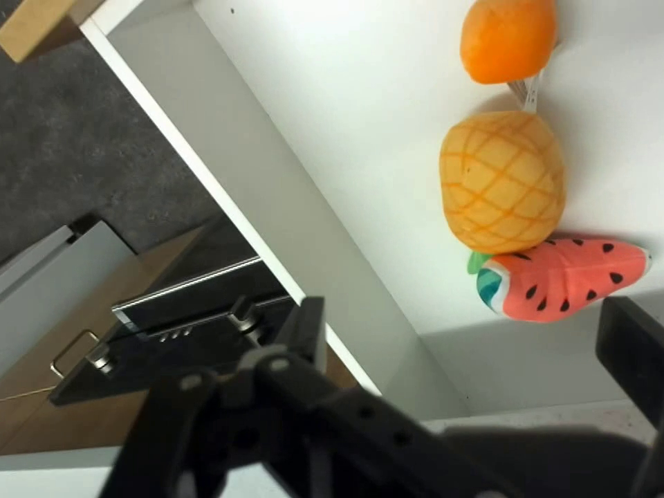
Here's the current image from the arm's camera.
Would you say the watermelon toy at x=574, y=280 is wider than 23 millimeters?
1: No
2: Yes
2: Yes
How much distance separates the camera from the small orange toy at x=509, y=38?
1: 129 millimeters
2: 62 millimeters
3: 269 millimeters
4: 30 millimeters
3: 269 millimeters
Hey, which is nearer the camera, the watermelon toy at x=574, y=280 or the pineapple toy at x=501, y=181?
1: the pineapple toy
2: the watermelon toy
1: the pineapple toy
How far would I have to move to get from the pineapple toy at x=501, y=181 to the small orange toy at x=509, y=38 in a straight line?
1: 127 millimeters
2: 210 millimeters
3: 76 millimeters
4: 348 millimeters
3: 76 millimeters
